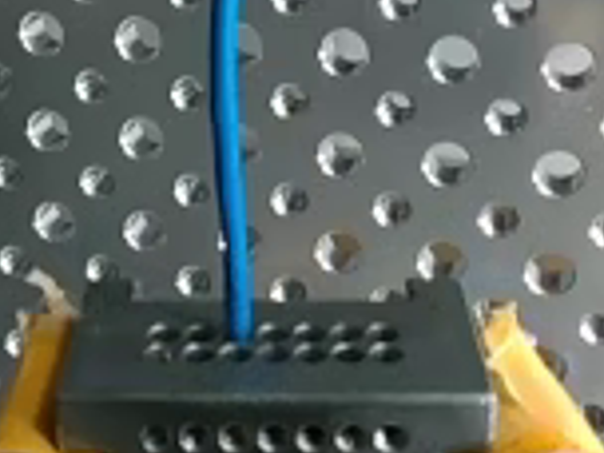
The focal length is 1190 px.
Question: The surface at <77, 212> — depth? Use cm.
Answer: 24 cm

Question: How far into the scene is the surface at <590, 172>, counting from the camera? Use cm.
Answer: 22 cm

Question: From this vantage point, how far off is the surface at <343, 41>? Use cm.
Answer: 22 cm

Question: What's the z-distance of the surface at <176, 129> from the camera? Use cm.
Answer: 23 cm

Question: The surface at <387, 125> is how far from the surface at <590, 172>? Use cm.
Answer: 4 cm

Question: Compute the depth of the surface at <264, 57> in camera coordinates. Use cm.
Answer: 22 cm

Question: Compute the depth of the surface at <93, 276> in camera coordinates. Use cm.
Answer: 25 cm

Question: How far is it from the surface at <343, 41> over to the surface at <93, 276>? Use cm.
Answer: 7 cm

